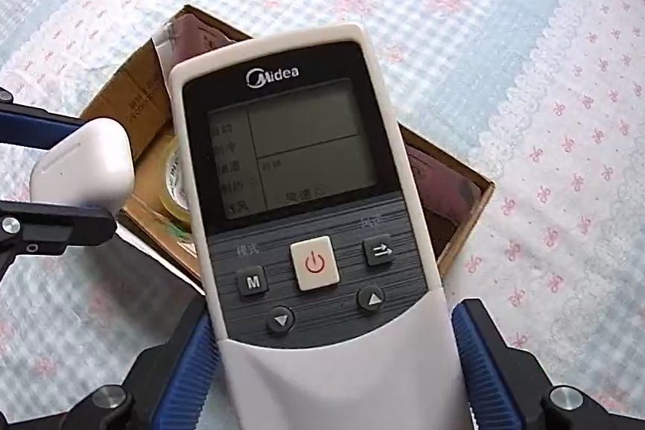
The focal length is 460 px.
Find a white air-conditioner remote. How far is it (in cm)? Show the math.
Position in the image: (327, 278)
Endpoints: (217, 339), (440, 283)
Span in pixels = √((440 − 217)² + (339 − 283)²) = 230 px
Real span ≈ 5.4 cm
Distance = focal length × real span ÷ span in pixels = 460 × 5.4 ÷ 230 = 10.8 cm
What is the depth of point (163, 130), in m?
0.444
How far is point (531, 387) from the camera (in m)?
0.079
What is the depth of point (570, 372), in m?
0.328
